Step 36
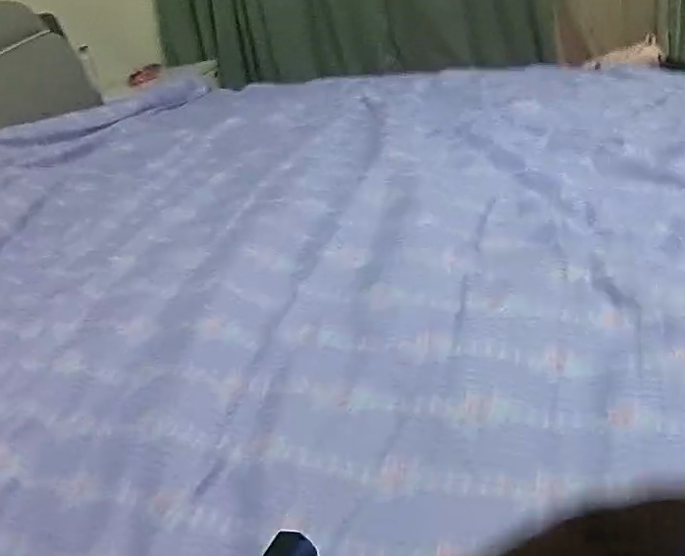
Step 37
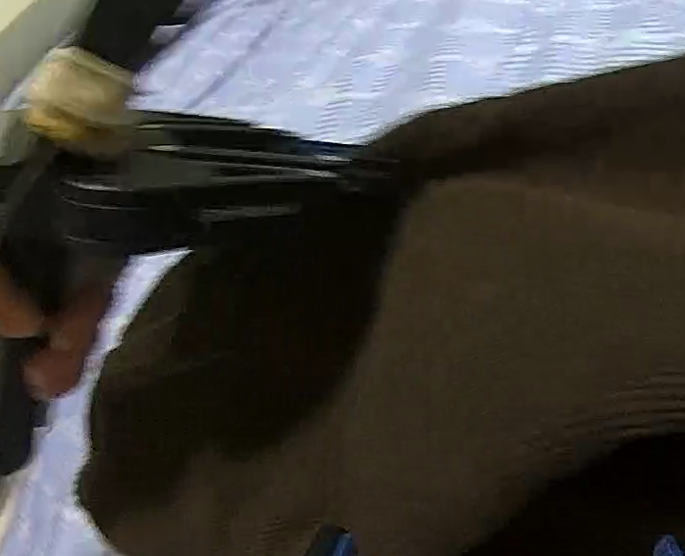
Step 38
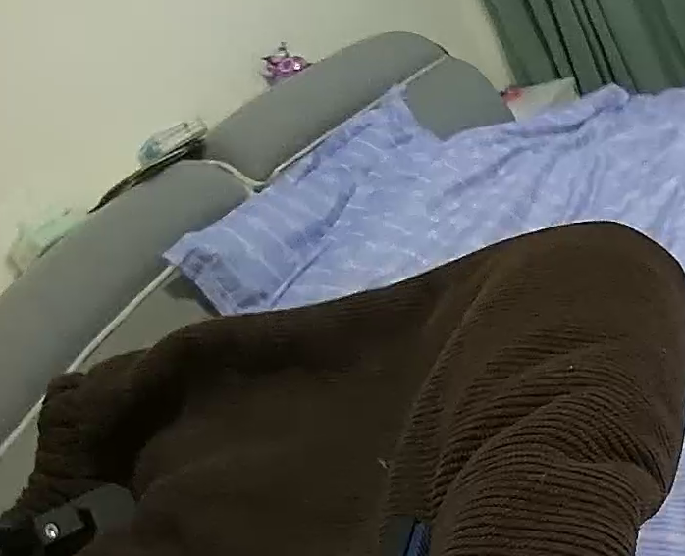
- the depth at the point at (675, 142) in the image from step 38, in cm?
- ~105.3 cm.
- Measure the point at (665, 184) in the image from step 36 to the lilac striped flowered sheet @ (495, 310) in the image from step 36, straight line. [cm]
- ~29.5 cm.
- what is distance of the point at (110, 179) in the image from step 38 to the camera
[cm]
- ~129.5 cm.
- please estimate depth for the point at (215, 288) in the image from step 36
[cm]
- ~51.5 cm.
